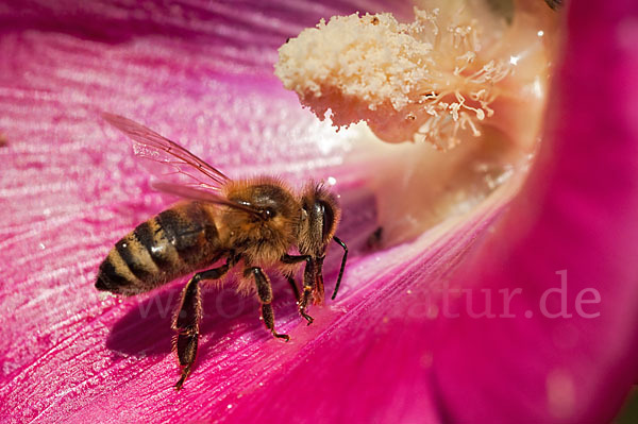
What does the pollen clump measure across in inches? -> The true width of the pollen clump is 0.3 inches.
